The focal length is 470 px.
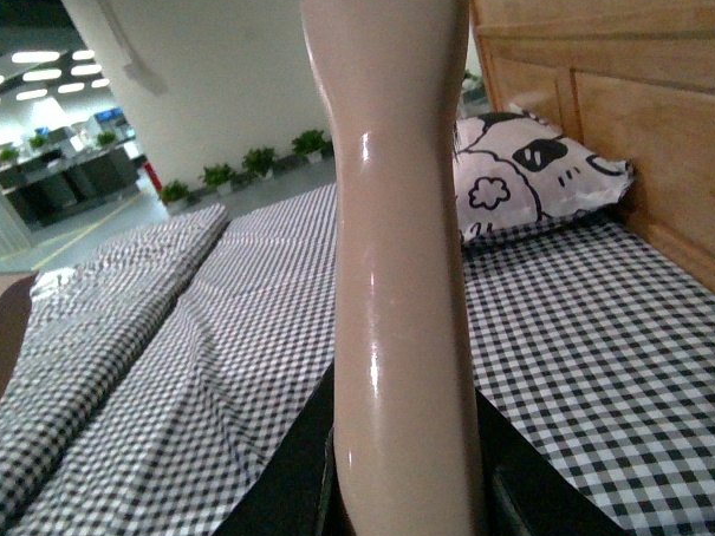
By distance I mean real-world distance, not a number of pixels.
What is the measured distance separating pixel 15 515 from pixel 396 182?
857 millimetres

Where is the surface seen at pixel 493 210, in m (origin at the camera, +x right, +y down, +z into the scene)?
(0.237, -0.100, 0.825)

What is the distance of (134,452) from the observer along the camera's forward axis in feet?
2.341

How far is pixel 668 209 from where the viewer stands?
2.193ft

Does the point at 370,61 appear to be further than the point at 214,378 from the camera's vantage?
No

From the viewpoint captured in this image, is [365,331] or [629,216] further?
[629,216]

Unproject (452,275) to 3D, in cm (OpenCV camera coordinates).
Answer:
(1.6, 0.1, 8.0)

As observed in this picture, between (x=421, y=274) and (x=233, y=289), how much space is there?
3.682ft

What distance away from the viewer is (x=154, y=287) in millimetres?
1193

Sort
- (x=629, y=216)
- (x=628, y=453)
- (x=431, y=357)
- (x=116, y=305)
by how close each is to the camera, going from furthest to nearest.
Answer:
(x=116, y=305)
(x=629, y=216)
(x=628, y=453)
(x=431, y=357)

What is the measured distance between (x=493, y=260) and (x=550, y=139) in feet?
0.785

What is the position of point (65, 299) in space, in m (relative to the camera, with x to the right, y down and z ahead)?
(-0.831, 0.089, 1.317)

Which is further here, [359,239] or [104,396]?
[104,396]

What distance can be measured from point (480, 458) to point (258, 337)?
2.853ft

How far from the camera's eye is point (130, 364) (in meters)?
0.982

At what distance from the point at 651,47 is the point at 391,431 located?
0.713m

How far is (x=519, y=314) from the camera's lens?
693mm

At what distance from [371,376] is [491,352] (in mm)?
607

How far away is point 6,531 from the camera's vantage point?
650 millimetres

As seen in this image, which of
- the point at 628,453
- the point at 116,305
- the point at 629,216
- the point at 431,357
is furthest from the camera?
the point at 116,305

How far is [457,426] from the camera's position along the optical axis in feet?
0.230

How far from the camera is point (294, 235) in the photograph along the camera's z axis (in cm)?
134.7

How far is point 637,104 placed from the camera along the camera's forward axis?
26.25 inches
